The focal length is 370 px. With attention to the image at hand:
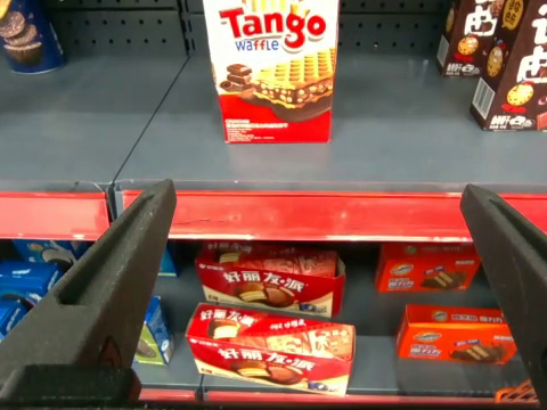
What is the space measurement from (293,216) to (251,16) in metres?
0.140

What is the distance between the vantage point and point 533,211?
0.864 ft

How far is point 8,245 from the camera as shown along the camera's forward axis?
658 millimetres

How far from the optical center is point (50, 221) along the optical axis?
288 millimetres

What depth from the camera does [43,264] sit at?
1.906ft

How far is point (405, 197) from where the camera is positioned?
0.263 m

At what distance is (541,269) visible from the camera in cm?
8.3

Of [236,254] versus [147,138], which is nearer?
[147,138]

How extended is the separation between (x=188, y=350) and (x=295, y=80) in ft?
1.494

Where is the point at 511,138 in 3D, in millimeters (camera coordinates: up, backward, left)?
(58, -307, -205)

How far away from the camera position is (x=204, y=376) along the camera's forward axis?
1.767 ft

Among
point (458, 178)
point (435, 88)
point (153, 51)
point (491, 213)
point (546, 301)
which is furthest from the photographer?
point (153, 51)

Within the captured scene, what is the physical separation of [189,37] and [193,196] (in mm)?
301

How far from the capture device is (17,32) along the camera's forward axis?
432mm

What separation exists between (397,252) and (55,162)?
45.2 centimetres

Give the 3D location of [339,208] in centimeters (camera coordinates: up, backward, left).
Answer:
(-0.3, -26.7, -4.8)

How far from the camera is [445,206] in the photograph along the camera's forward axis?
0.866ft

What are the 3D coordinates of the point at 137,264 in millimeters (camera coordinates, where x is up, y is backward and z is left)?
(-15, -94, 33)

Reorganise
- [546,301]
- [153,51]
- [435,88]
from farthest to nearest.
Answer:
[153,51], [435,88], [546,301]

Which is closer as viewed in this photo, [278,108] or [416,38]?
[278,108]

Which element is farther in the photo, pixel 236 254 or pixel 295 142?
pixel 236 254

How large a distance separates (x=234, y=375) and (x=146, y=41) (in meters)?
0.464

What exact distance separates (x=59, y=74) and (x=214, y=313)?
0.346m
